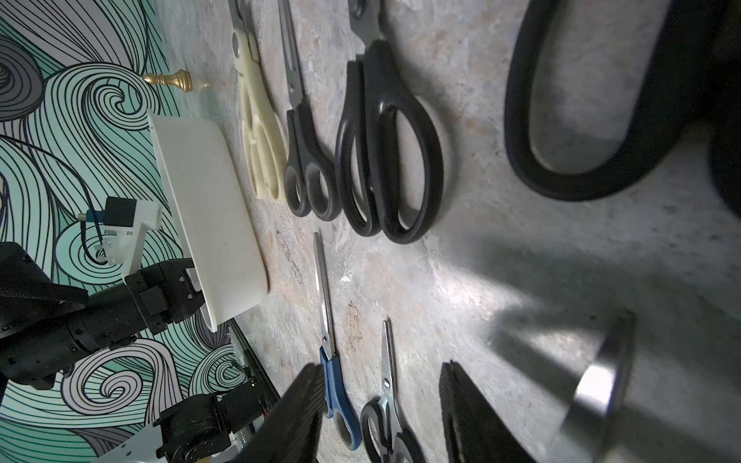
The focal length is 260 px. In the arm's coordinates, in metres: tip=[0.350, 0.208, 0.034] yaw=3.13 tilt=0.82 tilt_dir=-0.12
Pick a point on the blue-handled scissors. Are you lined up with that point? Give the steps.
Blue-handled scissors: at (340, 412)
Where the gripper would land if lowered vertically: (436, 326)
Error right in the picture: about -0.075 m
Error up in the picture: about -0.128 m
Picture right, in the arm's axes = (cos(yaw), sin(yaw)) = (cos(3.13), sin(3.13)) = (-1.000, 0.012)
Picture up, in the arm's axes = (-sin(yaw), cos(yaw)) = (-0.012, -1.000)
Move = error right * picture right + error up * picture up = -0.075 * (-1.000, 0.012) + (-0.128) * (-0.012, -1.000) = (0.077, 0.127) m
Target = tip + move = (0.350, 0.208) + (0.077, 0.127) = (0.427, 0.335) m
Distance to move = sqrt(0.077^2 + 0.127^2) = 0.149 m
Lined up (within 0.02 m)? 0.149 >= 0.02, so no
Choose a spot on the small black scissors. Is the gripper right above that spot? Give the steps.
Small black scissors: at (379, 95)
Where the gripper would land if lowered vertically: (436, 326)
Error right in the picture: about -0.029 m
Error up in the picture: about 0.089 m
Picture right, in the arm's axes = (cos(yaw), sin(yaw)) = (cos(3.13), sin(3.13)) = (-1.000, 0.012)
Picture up, in the arm's axes = (-sin(yaw), cos(yaw)) = (-0.012, -1.000)
Move = error right * picture right + error up * picture up = -0.029 * (-1.000, 0.012) + 0.089 * (-0.012, -1.000) = (0.028, -0.089) m
Target = tip + move = (0.350, 0.208) + (0.028, -0.089) = (0.378, 0.119) m
Distance to move = sqrt(0.028^2 + (-0.089)^2) = 0.093 m
Lined up (within 0.02 m)? 0.093 >= 0.02, so no
